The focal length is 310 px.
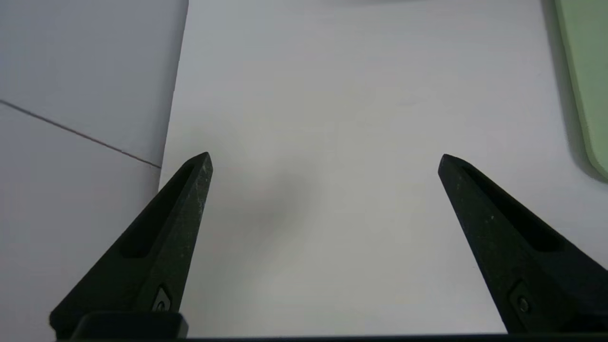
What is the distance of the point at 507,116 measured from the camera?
0.29m

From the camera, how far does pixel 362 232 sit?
0.29 meters

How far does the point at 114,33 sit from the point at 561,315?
376mm

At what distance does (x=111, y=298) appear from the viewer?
0.214 ft

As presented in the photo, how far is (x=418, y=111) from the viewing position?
31.3 centimetres

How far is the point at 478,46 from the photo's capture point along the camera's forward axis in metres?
0.32

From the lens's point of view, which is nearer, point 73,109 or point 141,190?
point 73,109

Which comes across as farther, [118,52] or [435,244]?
[118,52]

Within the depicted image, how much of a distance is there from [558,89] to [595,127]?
0.154 feet

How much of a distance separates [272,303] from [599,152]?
0.32 m

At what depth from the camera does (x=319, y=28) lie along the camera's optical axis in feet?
1.20

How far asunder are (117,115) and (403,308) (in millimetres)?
328

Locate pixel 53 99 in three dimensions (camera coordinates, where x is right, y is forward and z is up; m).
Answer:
(-0.197, 0.239, 0.058)

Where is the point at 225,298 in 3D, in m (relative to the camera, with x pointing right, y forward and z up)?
(-0.077, 0.300, -0.123)

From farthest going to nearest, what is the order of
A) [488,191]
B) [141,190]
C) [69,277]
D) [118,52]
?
[141,190], [118,52], [69,277], [488,191]

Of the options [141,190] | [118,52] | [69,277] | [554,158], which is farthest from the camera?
[141,190]

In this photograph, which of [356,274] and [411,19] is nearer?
[356,274]

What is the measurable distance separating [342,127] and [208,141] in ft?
0.50

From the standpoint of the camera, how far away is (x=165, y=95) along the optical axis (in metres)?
0.38

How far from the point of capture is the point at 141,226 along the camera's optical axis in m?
0.09

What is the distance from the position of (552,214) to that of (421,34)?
0.724 ft

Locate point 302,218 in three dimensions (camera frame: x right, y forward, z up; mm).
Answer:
(-1, 307, -45)

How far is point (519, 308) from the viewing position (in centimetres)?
7.6
